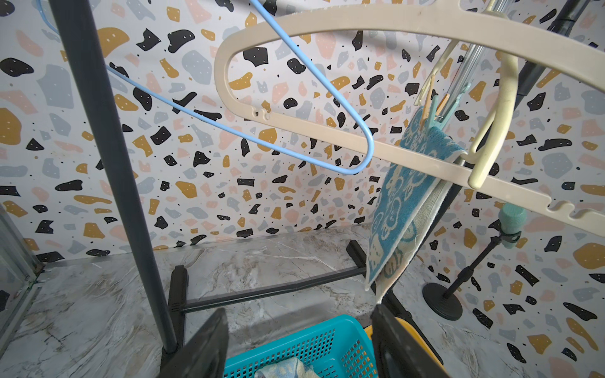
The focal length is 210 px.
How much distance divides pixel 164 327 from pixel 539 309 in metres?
0.87

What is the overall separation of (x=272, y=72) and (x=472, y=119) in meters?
0.60

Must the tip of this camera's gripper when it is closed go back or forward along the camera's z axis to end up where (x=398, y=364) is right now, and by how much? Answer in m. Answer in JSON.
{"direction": "back", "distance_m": 0.024}

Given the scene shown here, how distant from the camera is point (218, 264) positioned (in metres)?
0.63

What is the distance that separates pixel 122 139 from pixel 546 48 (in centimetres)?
33.0

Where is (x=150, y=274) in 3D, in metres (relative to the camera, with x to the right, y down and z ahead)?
(-0.201, 0.098, 0.286)

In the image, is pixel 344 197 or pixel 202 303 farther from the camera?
pixel 344 197

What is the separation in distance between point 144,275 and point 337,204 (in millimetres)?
644

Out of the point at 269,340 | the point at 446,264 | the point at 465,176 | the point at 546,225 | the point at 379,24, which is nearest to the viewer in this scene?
the point at 379,24

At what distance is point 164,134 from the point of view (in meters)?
0.47

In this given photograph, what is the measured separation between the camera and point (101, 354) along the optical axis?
16.42 inches

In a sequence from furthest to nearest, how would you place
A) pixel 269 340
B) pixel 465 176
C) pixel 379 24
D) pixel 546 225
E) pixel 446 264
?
pixel 446 264 > pixel 546 225 > pixel 269 340 > pixel 465 176 > pixel 379 24

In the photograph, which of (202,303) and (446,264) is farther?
(446,264)

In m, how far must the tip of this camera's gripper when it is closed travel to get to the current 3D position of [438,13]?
0.21

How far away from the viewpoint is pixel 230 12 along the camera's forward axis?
1.346ft

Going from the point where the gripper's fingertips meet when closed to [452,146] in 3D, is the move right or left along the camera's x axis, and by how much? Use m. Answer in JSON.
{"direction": "right", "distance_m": 0.180}

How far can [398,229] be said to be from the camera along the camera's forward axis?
287 millimetres

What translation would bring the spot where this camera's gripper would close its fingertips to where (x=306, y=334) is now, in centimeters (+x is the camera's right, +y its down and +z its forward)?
(1.4, 19.9, 31.6)

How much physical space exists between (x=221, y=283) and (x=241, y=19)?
588 millimetres

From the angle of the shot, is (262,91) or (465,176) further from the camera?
(262,91)

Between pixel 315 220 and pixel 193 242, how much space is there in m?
0.43

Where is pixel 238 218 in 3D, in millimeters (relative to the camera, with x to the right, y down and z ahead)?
(-192, 64, 670)

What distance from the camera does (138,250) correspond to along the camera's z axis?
26.0 centimetres

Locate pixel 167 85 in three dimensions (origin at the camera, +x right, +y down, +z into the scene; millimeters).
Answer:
(-264, -209, 424)

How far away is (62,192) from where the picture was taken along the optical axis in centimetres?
43.9

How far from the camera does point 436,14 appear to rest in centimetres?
15.1

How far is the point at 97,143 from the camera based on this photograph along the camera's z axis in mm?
187
